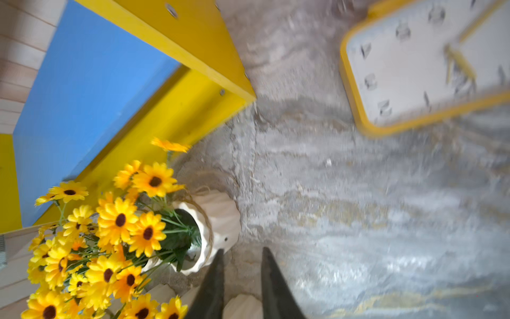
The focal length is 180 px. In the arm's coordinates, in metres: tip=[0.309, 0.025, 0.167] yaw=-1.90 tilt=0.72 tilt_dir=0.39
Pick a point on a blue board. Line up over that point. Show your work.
Blue board: at (101, 72)
Going straight down, the gripper lands at: (306, 205)
Gap right in the image: about -0.187 m
Gap up in the image: about 0.143 m
Image right, in the arm's axes = (cos(yaw), sin(yaw)) = (cos(-1.90), sin(-1.90)) = (-0.323, -0.946)
Image up, in the arm's axes = (-sin(yaw), cos(yaw)) = (0.946, -0.323)
Move = gap right * image right + gap up * image up = -0.187 * (-0.323, -0.946) + 0.143 * (0.946, -0.323) = (0.196, 0.131) m
Goal = tip + move = (0.309, 0.025) + (0.196, 0.131) = (0.505, 0.156) m
Distance to move = sqrt(0.196^2 + 0.131^2) = 0.236 m
Already lined up (within 0.02 m)? 0.236 >= 0.02, so no
